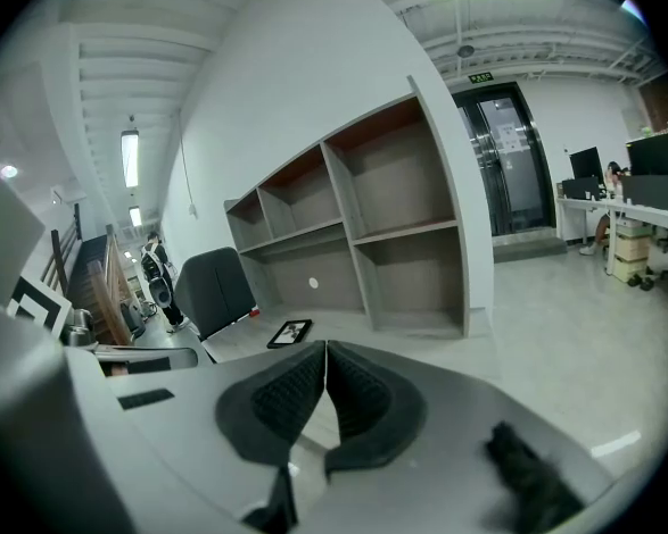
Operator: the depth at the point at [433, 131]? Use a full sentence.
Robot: In this image, the depth of the point at [433, 131] is roughly 252 mm.
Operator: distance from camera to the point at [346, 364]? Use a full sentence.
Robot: Relative to the camera, the point at [346, 364] sits at a depth of 88 mm.
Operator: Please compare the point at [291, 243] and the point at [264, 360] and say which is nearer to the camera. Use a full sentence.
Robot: Of the point at [291, 243] and the point at [264, 360], the camera is closer to the point at [264, 360].
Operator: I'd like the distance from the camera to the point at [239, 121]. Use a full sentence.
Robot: The camera sees the point at [239, 121] at a depth of 662 mm.
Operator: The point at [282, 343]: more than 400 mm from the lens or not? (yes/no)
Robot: Yes
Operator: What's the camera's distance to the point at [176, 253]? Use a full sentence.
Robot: The distance between the lens and the point at [176, 253] is 2499 mm.
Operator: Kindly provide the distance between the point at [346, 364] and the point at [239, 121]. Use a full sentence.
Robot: Between the point at [346, 364] and the point at [239, 121], the distance is 1130 mm.
